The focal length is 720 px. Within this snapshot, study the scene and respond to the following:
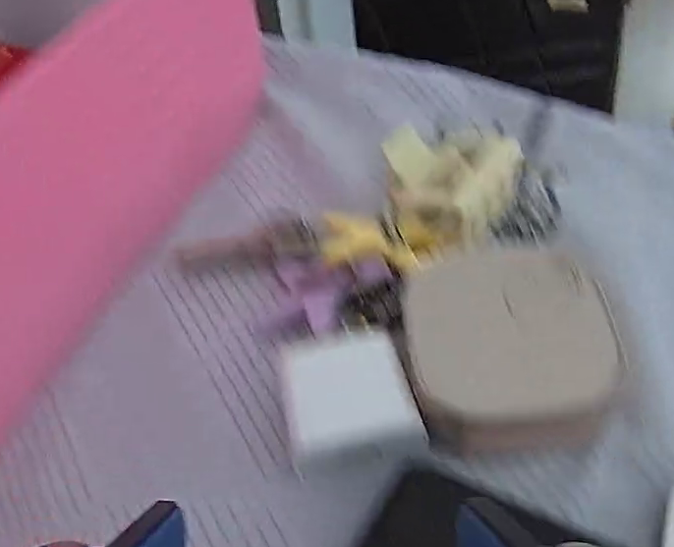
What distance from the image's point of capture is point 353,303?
276 mm

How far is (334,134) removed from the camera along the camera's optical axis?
1.185 ft

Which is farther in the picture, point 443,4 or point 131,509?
point 443,4

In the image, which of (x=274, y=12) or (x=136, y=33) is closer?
(x=136, y=33)

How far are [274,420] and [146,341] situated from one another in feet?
0.218

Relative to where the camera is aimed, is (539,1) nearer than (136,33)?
No

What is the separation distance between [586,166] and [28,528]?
0.287 meters

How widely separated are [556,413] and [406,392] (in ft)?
0.164

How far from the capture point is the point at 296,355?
254 mm

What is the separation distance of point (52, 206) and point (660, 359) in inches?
9.11

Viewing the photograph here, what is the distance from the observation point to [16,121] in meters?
0.221

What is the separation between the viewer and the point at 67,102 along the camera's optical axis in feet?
0.794

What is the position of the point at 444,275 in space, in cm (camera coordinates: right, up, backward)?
(3.9, 0.0, -26.1)

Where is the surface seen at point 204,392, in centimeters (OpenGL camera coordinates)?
(-5.0, -4.4, -26.8)

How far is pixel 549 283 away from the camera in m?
0.255

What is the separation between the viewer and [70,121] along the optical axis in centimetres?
24.5

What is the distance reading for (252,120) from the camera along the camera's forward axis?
37.1 centimetres
